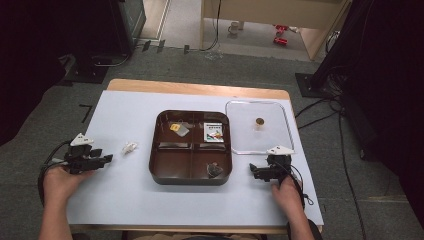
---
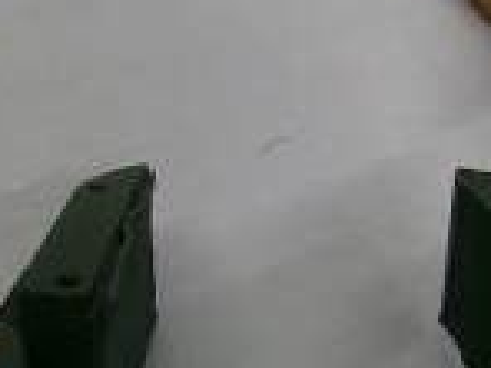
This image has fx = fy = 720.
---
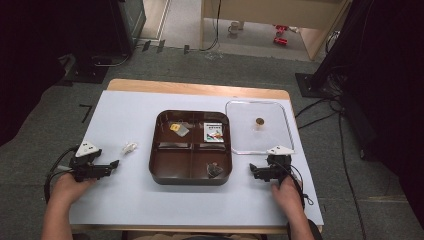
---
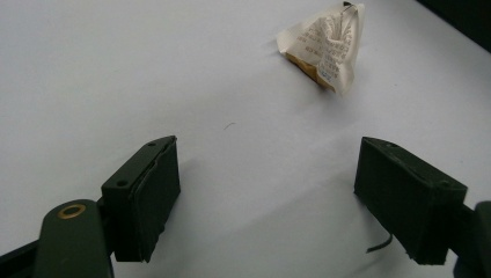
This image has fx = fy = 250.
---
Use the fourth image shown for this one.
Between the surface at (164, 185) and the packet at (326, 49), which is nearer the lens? the surface at (164, 185)
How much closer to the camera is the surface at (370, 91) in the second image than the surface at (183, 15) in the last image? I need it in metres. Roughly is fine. 0.02 m
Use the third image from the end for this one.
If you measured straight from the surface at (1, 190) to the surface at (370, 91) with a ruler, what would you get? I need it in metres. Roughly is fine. around 0.07 m
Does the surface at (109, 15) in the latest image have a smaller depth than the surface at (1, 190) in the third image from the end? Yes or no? no
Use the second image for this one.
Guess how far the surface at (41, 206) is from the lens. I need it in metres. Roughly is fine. around 0.12 m
